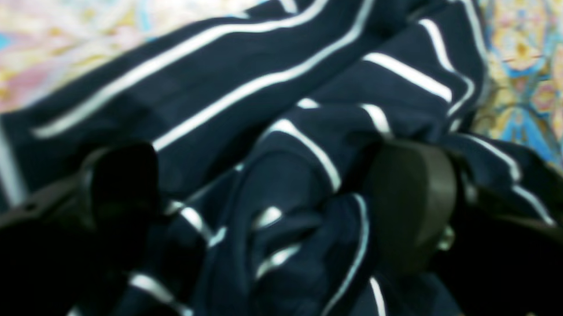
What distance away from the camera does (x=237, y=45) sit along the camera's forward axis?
0.12m

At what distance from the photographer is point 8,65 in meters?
0.12

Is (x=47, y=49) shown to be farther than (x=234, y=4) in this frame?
No

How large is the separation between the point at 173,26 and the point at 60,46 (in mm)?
48

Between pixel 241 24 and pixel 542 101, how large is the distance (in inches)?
11.56

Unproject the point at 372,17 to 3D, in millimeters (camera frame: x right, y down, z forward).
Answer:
(43, -67, 155)

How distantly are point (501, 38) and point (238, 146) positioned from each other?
0.830 feet

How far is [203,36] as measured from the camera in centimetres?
11.7

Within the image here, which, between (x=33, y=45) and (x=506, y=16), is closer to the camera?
(x=33, y=45)

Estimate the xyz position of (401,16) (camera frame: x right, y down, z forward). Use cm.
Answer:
(5.9, -7.0, 16.1)

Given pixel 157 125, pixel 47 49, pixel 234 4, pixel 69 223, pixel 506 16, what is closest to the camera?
pixel 69 223

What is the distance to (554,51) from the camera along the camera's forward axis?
291 mm

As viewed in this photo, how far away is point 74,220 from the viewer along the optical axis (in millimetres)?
66

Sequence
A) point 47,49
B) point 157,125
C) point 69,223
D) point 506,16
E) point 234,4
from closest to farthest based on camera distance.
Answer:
point 69,223 → point 157,125 → point 47,49 → point 234,4 → point 506,16

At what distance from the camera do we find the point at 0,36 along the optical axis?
12.4cm

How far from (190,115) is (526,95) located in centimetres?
29.4

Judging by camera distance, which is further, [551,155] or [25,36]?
[551,155]

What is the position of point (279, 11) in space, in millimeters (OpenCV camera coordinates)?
(-1, -69, 153)

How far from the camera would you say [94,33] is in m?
0.14

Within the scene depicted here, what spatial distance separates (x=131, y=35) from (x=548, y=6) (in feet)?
1.12

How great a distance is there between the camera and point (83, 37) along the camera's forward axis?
0.14 metres

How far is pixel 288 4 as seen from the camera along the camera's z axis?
6.20 inches

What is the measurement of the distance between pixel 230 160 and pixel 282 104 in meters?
0.03
